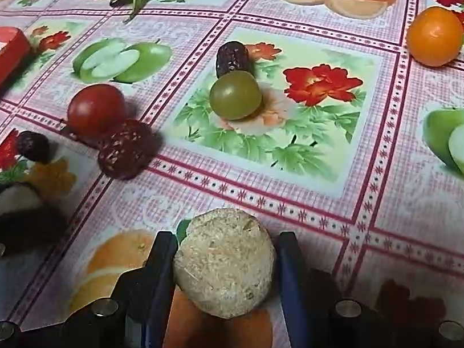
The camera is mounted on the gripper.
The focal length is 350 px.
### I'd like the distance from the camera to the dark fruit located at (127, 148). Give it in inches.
6.3 inches

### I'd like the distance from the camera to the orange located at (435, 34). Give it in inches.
6.0 inches

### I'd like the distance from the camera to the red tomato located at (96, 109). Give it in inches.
6.7 inches

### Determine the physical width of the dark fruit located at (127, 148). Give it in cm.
3.1 centimetres

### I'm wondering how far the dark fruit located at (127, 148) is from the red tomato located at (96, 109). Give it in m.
0.030 metres

